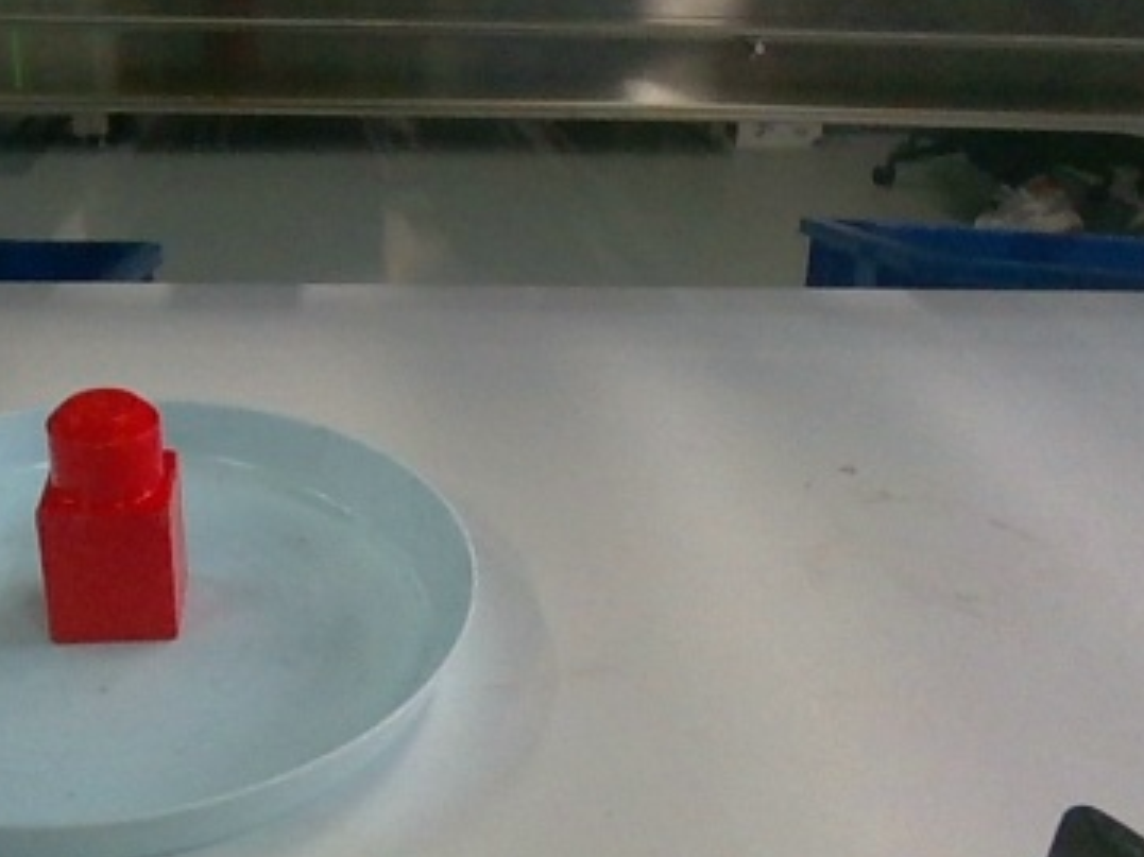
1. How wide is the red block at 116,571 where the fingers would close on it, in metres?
0.03 m.
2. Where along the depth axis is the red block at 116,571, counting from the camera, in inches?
12 in.
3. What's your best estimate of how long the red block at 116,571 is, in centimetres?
6 cm.
